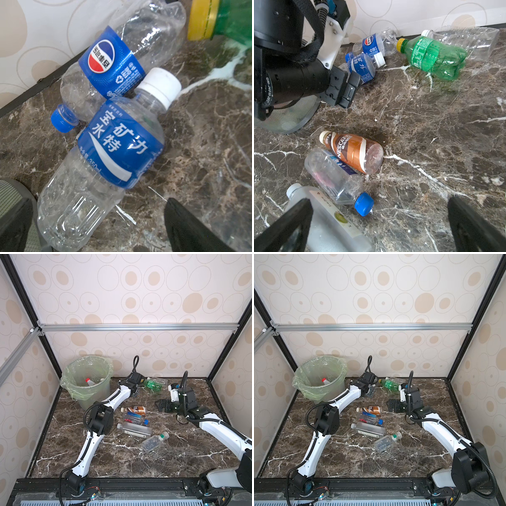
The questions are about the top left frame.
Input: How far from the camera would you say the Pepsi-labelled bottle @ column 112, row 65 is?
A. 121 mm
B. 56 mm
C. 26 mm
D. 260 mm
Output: A
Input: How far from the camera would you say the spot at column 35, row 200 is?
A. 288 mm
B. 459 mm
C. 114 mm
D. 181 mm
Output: D
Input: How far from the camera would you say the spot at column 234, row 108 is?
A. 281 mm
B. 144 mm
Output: B
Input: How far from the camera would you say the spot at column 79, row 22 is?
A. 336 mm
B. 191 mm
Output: B
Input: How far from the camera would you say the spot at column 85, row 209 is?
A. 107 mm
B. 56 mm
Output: A
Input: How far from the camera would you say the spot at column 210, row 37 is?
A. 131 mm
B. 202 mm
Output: A
